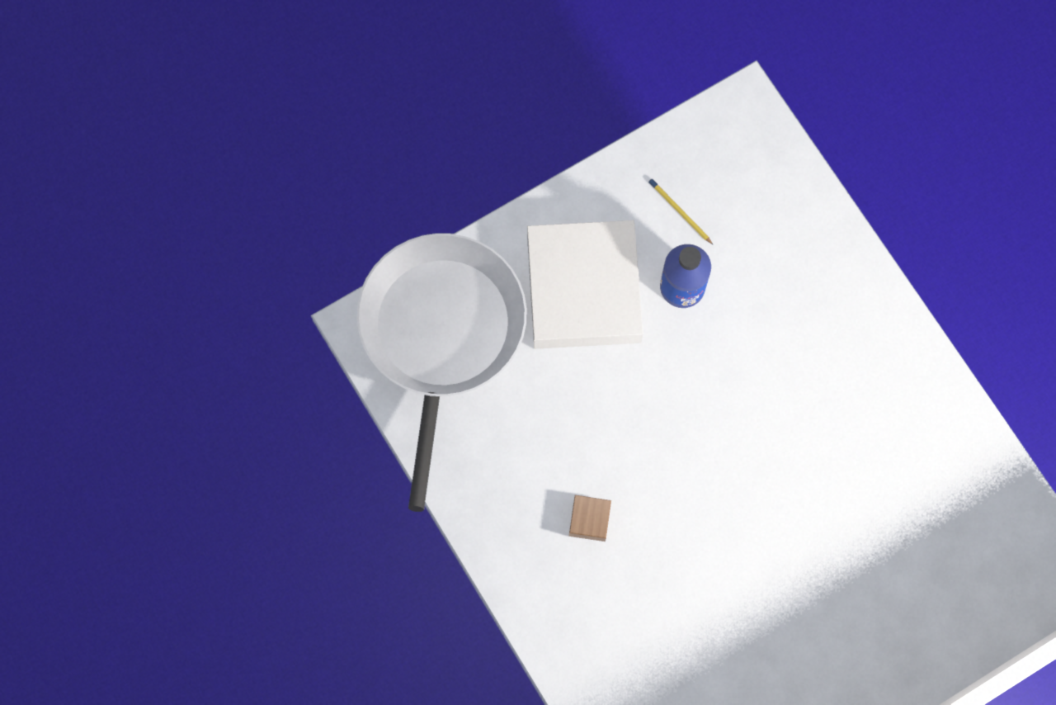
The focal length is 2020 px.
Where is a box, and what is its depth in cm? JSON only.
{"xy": [584, 284], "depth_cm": 285.7}
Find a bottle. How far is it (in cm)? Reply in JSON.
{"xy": [685, 276], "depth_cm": 279.5}
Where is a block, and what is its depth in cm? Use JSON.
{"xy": [590, 518], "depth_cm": 278.7}
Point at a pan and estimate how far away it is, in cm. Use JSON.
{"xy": [440, 325], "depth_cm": 288.5}
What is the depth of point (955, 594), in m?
2.788
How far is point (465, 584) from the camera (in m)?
3.524
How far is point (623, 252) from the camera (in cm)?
287.0
